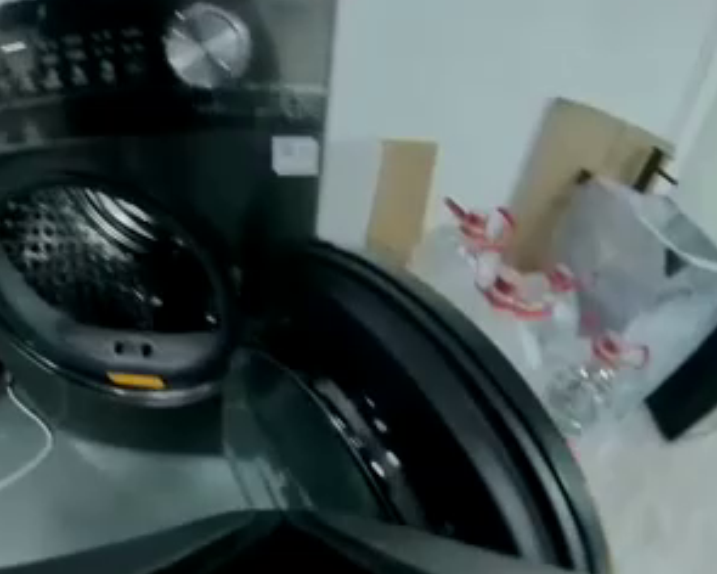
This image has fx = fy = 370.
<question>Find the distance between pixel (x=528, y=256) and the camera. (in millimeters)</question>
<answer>1474</answer>
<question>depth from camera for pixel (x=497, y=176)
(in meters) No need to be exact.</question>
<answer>1.25</answer>
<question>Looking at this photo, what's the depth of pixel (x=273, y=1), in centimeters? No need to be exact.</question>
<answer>25</answer>
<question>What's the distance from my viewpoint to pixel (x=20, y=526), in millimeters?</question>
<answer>489</answer>
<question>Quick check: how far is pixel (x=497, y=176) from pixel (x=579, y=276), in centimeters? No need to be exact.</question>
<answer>42</answer>
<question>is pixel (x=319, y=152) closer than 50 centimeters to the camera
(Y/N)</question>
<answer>Y</answer>
